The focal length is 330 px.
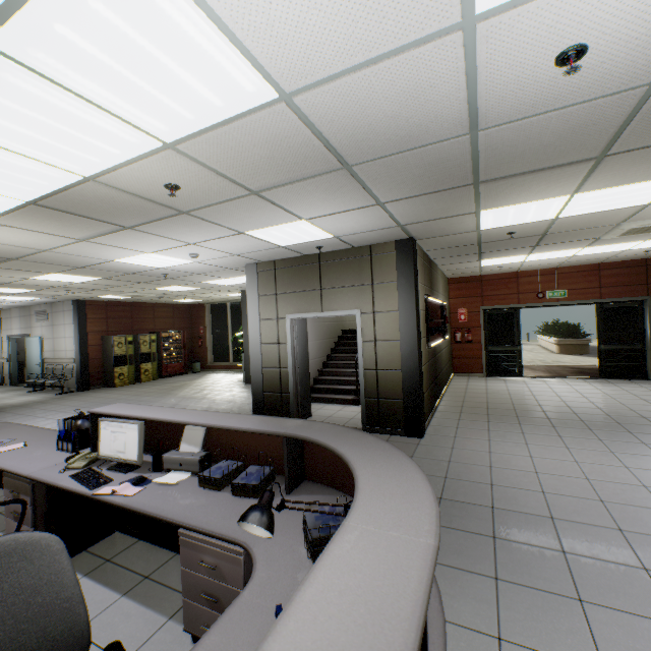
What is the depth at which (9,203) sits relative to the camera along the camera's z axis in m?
3.23

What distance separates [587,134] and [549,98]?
2.45ft

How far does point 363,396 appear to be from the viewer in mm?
5723

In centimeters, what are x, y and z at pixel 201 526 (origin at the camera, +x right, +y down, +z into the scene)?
(-73, 119, 193)

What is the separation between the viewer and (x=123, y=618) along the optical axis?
2.22m

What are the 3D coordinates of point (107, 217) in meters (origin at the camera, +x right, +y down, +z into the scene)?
(-2.50, -1.24, 3.72)

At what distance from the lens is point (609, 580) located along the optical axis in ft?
7.66

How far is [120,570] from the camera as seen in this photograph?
8.80ft

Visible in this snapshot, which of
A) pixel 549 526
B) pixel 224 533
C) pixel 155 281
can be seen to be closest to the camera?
pixel 224 533

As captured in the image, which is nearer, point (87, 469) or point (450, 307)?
point (87, 469)

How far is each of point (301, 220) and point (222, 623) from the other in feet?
12.7

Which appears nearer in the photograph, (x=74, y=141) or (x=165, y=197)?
(x=74, y=141)

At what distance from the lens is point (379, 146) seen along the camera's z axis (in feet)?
8.29

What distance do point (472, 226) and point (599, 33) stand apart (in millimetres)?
3365

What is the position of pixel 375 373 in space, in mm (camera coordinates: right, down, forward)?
(877, 842, 5672)

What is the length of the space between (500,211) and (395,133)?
101 inches

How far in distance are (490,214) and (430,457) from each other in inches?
134

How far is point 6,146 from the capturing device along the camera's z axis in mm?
2281

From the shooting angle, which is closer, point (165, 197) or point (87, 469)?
point (87, 469)

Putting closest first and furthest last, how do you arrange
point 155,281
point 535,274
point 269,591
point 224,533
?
point 269,591 → point 224,533 → point 155,281 → point 535,274

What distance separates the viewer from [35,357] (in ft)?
41.6

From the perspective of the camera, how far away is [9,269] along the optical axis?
6180 mm

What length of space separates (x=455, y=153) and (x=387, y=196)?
3.12ft
